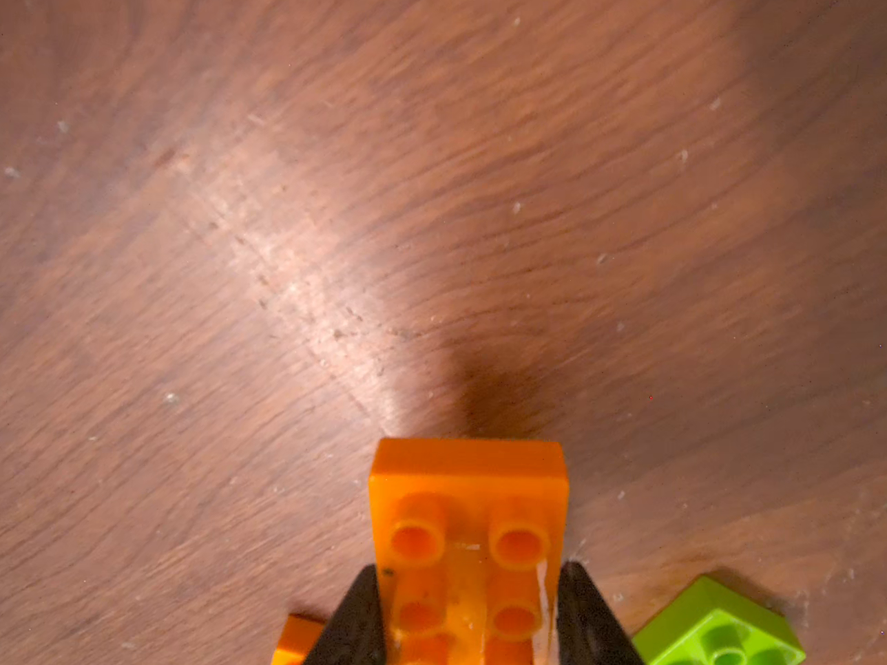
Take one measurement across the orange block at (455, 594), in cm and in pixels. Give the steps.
Real size ~ 3.3 cm
Endpoints: (380, 593), (555, 596)
Apparent size = sqrt((555 - 380)**2 + (596 - 593)**2) = 175 px
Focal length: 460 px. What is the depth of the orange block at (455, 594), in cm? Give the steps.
Depth = focal length * real size / apparent size = 460 * 3.3 / 175 = 8.7 cm
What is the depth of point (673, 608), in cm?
12.5
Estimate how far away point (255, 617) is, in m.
0.134
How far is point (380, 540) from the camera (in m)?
0.085
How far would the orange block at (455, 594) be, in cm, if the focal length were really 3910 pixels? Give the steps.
Depth = focal length * real size / apparent size = 3910 * 3.3 / 175 = 73.7 cm
